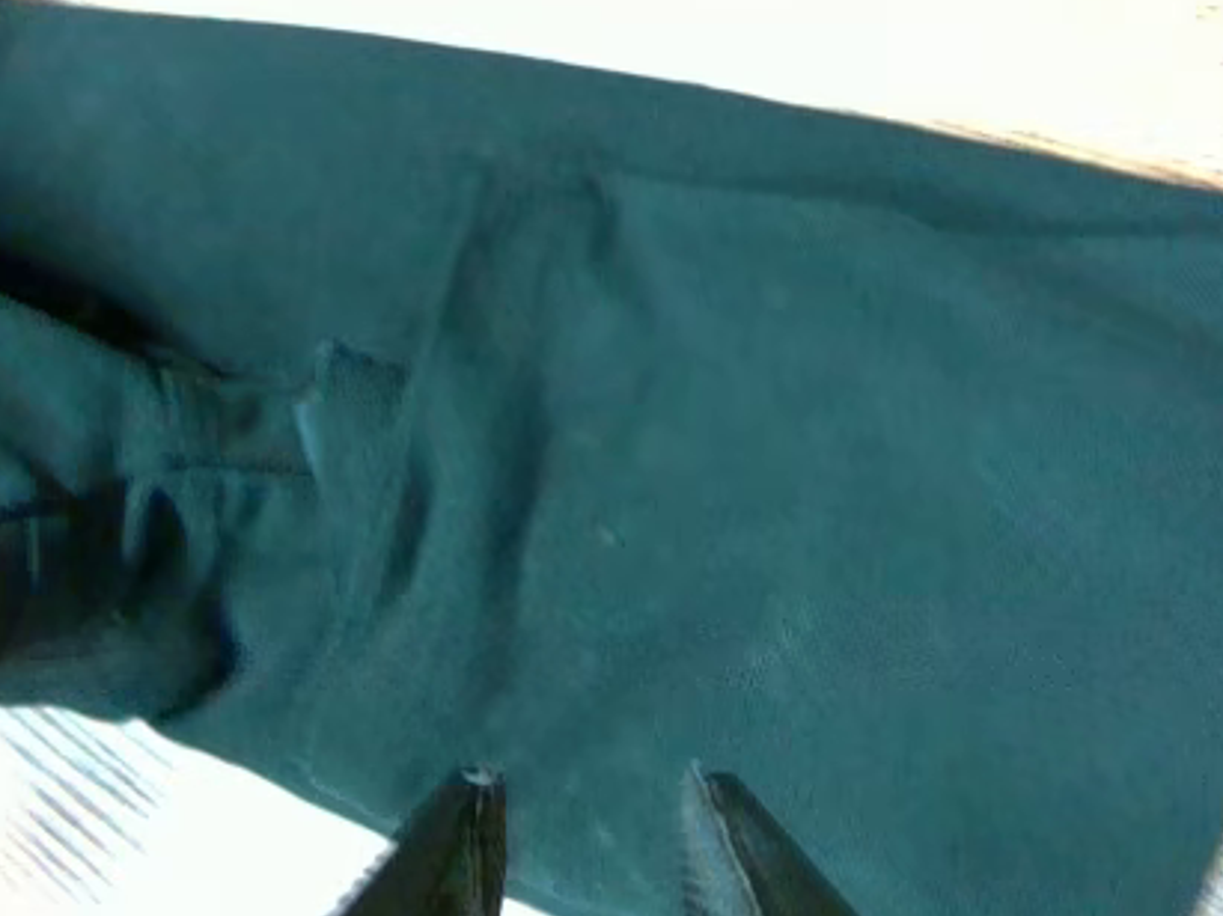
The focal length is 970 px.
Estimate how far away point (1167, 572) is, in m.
0.161
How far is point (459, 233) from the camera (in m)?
0.215
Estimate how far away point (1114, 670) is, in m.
0.163
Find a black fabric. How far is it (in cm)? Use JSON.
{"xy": [394, 408], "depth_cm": 22.0}
